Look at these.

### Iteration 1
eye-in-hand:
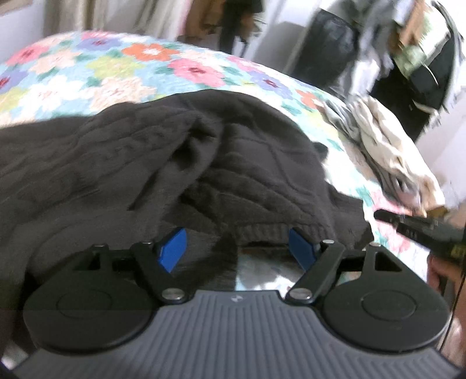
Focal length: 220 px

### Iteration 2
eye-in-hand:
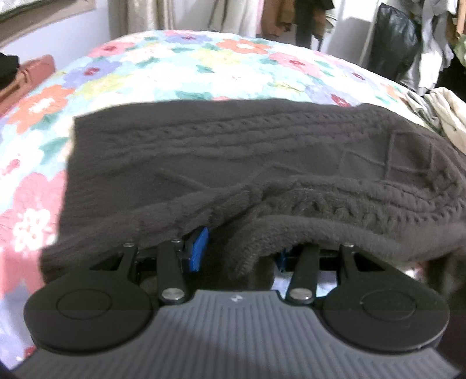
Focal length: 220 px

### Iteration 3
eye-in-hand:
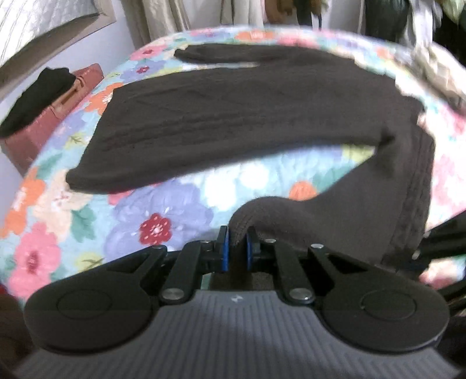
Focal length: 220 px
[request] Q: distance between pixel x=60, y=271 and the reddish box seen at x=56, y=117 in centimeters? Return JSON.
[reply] {"answer_cm": 48.5}
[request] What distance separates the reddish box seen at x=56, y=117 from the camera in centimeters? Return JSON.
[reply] {"answer_cm": 45.7}
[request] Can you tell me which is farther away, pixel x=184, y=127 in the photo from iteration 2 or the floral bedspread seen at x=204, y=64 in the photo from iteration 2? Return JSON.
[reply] {"answer": "floral bedspread seen at x=204, y=64 in the photo from iteration 2"}
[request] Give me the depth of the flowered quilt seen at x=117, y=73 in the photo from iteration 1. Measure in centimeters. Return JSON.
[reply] {"answer_cm": 38.2}
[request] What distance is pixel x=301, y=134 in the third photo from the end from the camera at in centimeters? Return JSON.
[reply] {"answer_cm": 28.4}
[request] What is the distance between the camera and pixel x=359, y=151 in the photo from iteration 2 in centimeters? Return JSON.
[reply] {"answer_cm": 25.5}
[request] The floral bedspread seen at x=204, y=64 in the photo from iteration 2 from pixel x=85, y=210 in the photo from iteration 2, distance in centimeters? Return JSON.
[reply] {"answer_cm": 38.4}
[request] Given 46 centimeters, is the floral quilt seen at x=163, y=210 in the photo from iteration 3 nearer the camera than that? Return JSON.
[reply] {"answer": true}
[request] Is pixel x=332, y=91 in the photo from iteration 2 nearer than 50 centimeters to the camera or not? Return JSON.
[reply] {"answer": true}
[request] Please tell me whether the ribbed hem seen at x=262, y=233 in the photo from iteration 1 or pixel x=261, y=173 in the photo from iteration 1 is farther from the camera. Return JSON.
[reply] {"answer": "pixel x=261, y=173 in the photo from iteration 1"}
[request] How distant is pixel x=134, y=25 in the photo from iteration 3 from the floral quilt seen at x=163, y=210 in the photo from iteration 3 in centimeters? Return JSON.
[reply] {"answer_cm": 147.0}
